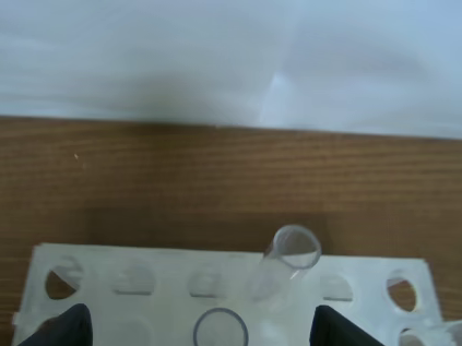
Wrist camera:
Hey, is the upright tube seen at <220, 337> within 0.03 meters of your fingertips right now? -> No
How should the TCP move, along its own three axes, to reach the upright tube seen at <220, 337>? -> Right: 0.007 meters / down: 0.042 meters / forward: 0.034 meters
